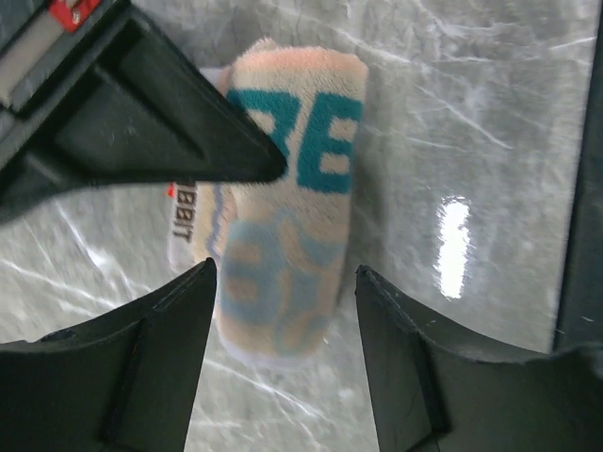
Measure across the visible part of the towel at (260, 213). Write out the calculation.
Actual size ≈ 13.3 cm
Edges: (243, 362), (280, 47)
Apparent size = √((280 − 243)² + (362 − 47)²) = 317 px
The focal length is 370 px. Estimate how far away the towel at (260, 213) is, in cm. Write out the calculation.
Distance from the camera = focal length × actual size ÷ apparent size = 370 × 13.3 ÷ 317 = 15.5 cm
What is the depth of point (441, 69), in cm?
17.9
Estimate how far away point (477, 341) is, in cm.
7.5
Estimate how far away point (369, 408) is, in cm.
21.2
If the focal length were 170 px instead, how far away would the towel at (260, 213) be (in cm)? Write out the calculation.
Distance from the camera = focal length × actual size ÷ apparent size = 170 × 13.3 ÷ 317 = 7.1 cm
